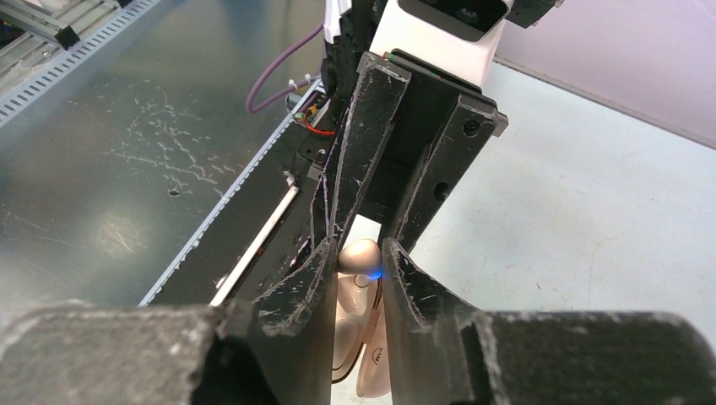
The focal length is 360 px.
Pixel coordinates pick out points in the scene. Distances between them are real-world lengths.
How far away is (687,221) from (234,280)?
2.017 ft

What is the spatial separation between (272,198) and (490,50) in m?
0.361

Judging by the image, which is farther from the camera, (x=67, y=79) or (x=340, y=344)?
(x=67, y=79)

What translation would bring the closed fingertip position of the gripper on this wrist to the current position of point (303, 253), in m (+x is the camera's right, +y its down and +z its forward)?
(-0.071, 0.045, 0.302)

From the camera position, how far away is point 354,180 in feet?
0.568

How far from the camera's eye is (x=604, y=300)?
446mm

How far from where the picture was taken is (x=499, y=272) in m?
0.455

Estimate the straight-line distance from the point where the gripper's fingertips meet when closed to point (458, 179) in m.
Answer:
0.060

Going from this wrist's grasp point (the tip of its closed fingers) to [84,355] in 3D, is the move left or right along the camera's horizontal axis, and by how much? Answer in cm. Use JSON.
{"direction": "left", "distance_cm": 2.4}

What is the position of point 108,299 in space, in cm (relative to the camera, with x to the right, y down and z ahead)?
(-28.8, 11.0, 41.1)

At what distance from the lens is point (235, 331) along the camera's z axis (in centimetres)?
4.0

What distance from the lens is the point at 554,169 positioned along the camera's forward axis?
53.1 centimetres

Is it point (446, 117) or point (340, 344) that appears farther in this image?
point (446, 117)

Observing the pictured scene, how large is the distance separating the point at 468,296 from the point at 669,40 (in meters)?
0.504

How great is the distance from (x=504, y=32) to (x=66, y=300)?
2.516 ft

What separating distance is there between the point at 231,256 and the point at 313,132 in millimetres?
207

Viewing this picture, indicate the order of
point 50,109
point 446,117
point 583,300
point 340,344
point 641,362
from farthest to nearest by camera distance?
1. point 50,109
2. point 583,300
3. point 446,117
4. point 340,344
5. point 641,362

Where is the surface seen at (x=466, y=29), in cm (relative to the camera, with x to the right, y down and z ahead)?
(4.7, -7.8, 16.2)

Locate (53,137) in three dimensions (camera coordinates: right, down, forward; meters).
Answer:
(-0.430, -0.092, 0.503)

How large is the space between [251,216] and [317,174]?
10.3 centimetres

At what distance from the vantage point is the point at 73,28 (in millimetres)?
599

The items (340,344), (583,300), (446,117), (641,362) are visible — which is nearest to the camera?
(641,362)

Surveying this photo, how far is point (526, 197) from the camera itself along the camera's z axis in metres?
0.506

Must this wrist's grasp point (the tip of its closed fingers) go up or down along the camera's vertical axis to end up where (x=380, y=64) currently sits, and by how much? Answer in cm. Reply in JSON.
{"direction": "up", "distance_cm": 7.8}

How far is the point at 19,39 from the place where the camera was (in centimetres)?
58.1

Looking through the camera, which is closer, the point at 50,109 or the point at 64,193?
the point at 64,193

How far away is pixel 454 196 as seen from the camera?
501 millimetres
